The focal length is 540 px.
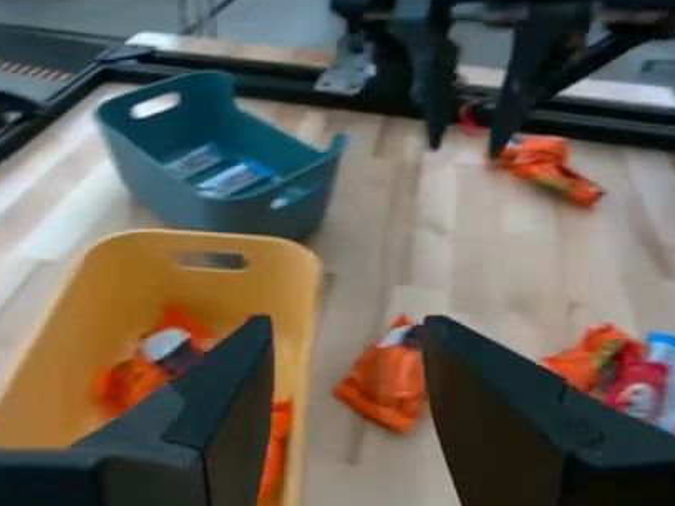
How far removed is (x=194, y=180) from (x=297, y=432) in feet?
1.01

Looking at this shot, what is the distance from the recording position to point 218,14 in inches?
126.11

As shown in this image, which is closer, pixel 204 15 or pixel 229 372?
pixel 229 372

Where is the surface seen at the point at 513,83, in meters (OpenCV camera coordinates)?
(0.093, -0.090, 0.292)

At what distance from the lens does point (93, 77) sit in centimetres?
64.7

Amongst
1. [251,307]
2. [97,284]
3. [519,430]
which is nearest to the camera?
[519,430]

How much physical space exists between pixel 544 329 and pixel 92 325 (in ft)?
1.01

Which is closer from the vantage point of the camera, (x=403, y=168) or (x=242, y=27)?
(x=403, y=168)

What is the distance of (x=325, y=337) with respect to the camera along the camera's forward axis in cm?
37.7

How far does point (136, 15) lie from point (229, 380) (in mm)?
3847

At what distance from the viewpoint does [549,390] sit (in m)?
0.07

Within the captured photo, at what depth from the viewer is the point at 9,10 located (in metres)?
3.34

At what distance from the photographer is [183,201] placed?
0.39 metres

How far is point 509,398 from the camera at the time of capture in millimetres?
73

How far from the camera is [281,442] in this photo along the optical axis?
29.8cm

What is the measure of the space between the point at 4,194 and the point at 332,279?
32.0 centimetres

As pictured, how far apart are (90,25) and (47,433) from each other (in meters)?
3.54

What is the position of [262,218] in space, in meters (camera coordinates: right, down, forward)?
(-0.054, -0.025, 0.385)

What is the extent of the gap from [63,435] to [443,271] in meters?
0.29

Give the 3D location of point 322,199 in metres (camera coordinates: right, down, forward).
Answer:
(-0.013, -0.043, 0.437)

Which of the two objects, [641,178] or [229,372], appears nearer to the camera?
[229,372]

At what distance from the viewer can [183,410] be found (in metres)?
0.07

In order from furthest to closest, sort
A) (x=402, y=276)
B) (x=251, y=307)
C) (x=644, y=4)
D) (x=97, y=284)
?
1. (x=402, y=276)
2. (x=251, y=307)
3. (x=97, y=284)
4. (x=644, y=4)
